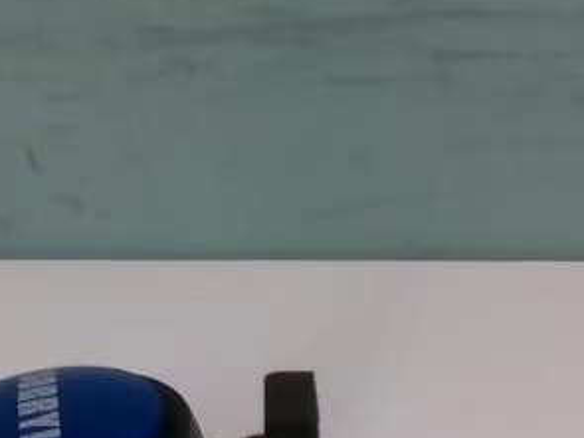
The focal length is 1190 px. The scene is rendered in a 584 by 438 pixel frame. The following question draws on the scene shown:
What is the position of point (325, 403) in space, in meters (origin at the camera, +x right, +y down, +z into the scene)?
(0.011, 0.060, 0.392)

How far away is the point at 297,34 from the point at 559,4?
0.338 ft

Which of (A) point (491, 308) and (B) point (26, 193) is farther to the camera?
(B) point (26, 193)

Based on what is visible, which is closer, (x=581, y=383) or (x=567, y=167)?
(x=581, y=383)

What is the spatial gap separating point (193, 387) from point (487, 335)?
0.349 ft

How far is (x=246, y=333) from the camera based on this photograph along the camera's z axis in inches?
17.72

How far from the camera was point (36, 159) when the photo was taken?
53.8 centimetres

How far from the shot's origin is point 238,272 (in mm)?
511

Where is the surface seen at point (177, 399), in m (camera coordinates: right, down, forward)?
(-0.032, 0.050, 0.330)

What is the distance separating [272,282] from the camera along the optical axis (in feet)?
1.624

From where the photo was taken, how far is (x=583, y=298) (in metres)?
0.454

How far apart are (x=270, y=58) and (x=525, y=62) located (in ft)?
0.337

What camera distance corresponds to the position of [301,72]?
19.39 inches

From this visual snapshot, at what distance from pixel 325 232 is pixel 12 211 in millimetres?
148

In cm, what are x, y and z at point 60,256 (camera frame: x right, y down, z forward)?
(-10.7, 1.7, 55.1)

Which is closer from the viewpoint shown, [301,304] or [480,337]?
[480,337]

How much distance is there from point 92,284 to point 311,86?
0.128 meters

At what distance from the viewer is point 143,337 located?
45.5 centimetres

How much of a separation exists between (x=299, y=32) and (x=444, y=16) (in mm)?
59

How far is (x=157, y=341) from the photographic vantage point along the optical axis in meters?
0.452

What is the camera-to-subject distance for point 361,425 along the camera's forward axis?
0.376 meters

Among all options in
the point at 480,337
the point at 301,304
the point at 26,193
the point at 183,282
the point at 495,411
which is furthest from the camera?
the point at 26,193

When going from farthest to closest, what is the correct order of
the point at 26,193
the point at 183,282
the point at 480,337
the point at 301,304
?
the point at 26,193 → the point at 183,282 → the point at 301,304 → the point at 480,337
